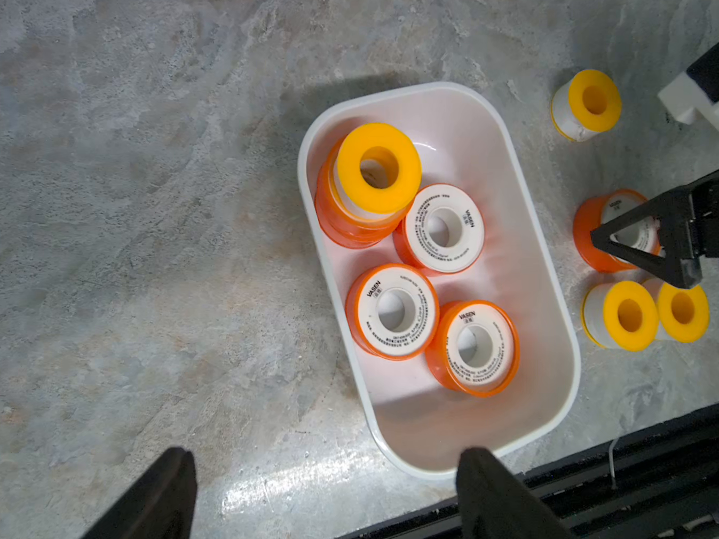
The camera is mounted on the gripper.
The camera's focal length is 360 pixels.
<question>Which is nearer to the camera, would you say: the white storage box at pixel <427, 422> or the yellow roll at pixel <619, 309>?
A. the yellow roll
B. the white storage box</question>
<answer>B. the white storage box</answer>
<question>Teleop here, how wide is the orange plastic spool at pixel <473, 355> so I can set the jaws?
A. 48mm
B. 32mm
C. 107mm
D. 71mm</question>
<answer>D. 71mm</answer>
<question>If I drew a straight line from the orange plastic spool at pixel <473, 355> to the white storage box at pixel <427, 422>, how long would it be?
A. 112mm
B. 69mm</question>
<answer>B. 69mm</answer>
